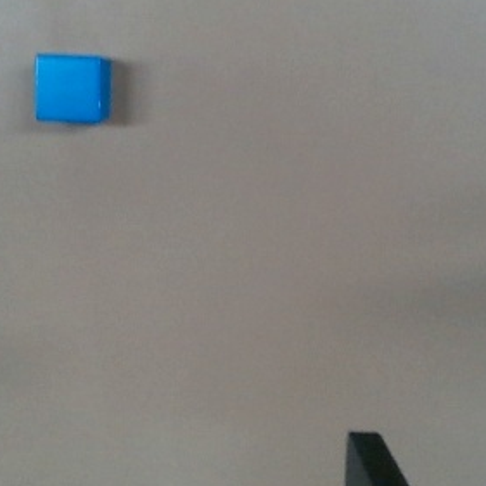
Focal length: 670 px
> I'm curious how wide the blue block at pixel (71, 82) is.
0.054 m
